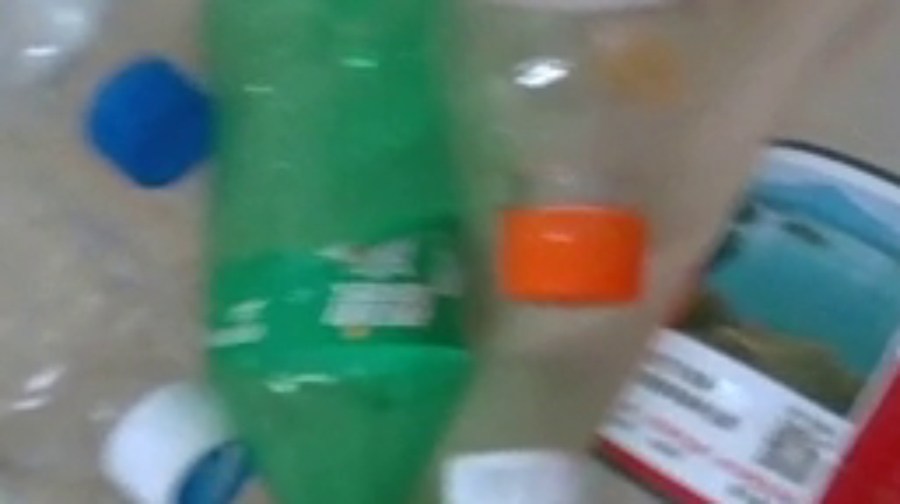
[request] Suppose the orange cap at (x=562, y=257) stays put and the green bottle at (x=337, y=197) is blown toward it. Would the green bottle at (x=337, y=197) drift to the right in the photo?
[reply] Yes
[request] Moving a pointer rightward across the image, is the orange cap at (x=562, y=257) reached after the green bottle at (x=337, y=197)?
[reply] Yes
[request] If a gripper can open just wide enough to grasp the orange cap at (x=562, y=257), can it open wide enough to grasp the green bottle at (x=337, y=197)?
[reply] No
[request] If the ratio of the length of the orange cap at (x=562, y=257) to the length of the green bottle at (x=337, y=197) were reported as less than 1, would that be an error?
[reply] No
